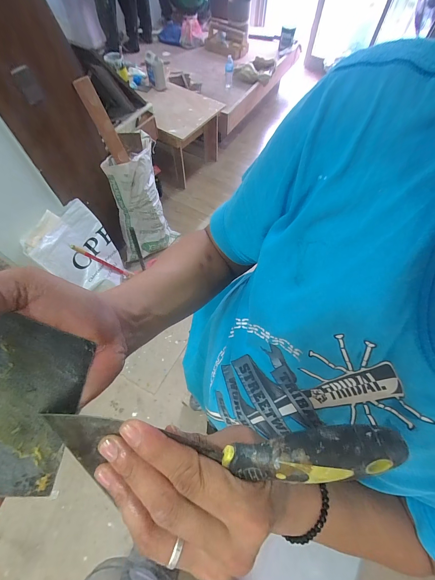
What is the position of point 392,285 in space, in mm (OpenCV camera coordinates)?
(125, -3, 182)

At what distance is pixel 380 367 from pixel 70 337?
235 mm

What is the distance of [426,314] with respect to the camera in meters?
0.169

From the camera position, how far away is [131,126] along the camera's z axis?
1629mm

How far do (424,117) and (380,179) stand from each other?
0.040 metres

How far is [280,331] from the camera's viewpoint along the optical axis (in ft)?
0.863

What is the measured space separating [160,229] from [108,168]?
1.856 feet

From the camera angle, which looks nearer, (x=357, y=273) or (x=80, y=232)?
(x=357, y=273)

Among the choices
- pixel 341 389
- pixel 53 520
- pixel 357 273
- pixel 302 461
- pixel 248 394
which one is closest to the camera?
pixel 302 461

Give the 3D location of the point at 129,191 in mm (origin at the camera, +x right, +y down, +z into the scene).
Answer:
(-576, -642, 1669)

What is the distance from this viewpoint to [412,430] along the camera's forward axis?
0.191 meters

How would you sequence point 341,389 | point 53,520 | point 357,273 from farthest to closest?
point 53,520 > point 341,389 > point 357,273

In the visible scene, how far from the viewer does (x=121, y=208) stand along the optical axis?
1765 millimetres

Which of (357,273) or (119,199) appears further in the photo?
(119,199)

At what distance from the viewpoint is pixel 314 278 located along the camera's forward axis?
22.0cm

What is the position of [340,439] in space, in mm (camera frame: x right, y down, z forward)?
(72, 88, 151)

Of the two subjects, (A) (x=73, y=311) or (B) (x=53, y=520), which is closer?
(A) (x=73, y=311)

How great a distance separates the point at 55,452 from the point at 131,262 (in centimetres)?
203.4

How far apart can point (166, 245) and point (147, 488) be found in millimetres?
2051

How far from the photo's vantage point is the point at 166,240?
211.9 cm

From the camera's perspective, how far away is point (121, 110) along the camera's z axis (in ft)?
5.630

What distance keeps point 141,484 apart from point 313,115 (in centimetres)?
27.8

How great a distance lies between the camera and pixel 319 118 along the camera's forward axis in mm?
190
